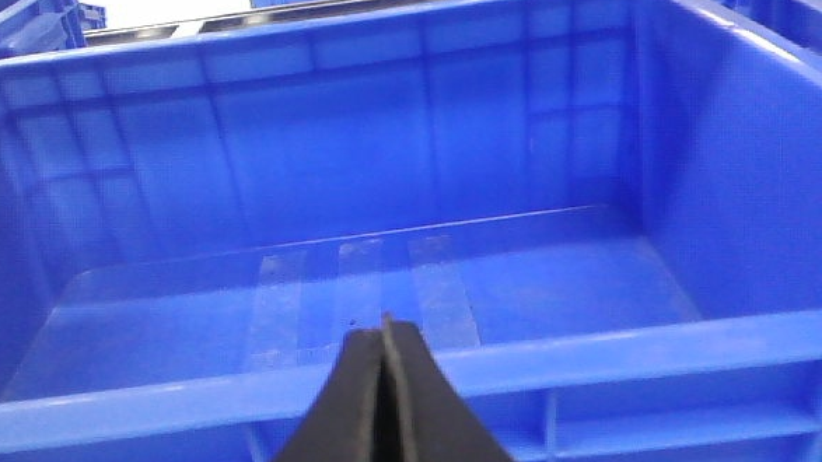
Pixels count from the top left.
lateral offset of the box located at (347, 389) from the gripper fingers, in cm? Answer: 0.5cm to the left.
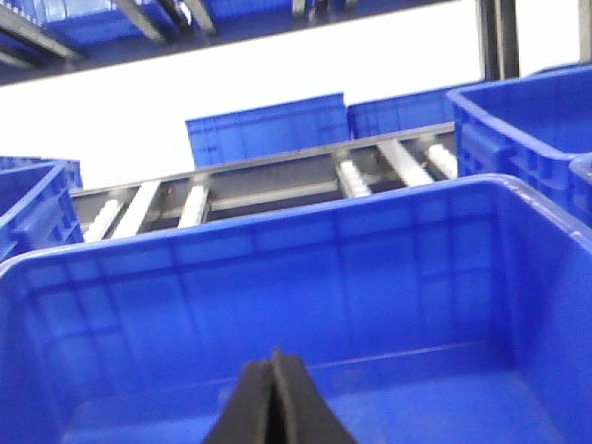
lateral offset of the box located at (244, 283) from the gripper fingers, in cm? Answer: 1.7cm to the left.
